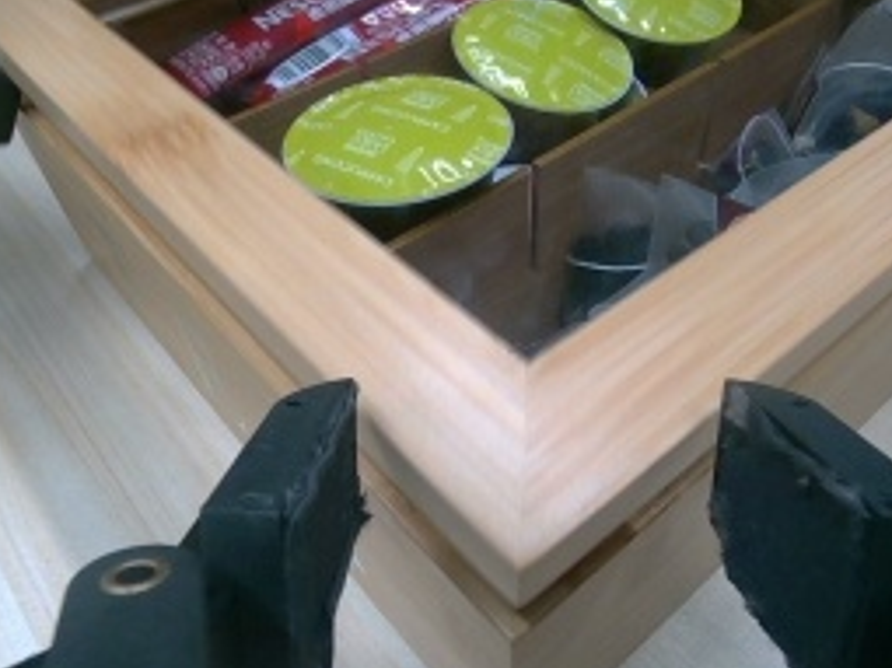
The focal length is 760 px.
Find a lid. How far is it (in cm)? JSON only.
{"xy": [404, 138], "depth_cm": 17.3}
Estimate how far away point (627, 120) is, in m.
0.190
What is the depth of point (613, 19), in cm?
22.7
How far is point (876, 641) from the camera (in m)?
0.070
